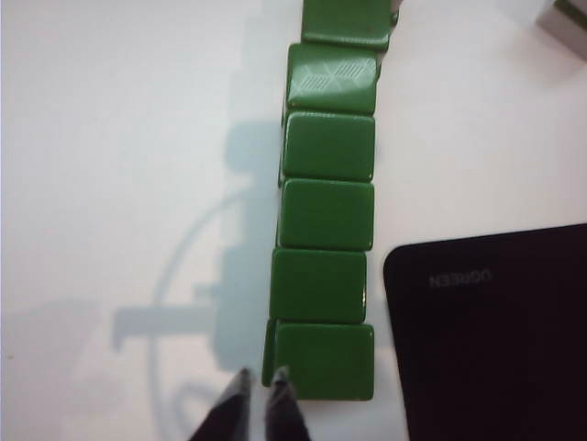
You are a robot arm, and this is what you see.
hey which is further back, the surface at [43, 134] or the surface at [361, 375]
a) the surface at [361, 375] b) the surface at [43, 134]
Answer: b) the surface at [43, 134]
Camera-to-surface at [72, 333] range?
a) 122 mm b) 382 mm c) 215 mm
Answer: c) 215 mm
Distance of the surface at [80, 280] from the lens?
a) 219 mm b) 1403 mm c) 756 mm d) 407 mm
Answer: a) 219 mm
